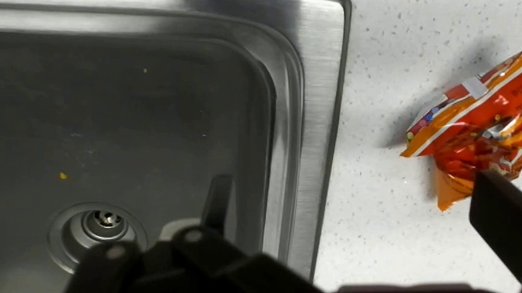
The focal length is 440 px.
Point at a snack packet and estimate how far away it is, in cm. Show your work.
Location: (479, 128)
Endpoints: (466, 80), (518, 175)
Apparent size = sqrt((518 - 466)^2 + (175 - 80)^2) = 108 px
True size ≈ 7.4 cm
Distance = focal length * true size / apparent size = 440 * 7.4 / 108 = 30.1 cm
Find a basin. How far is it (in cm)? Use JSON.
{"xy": [87, 89], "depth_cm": 43.9}
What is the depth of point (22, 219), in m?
0.50
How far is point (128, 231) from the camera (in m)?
0.54
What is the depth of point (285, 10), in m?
0.30
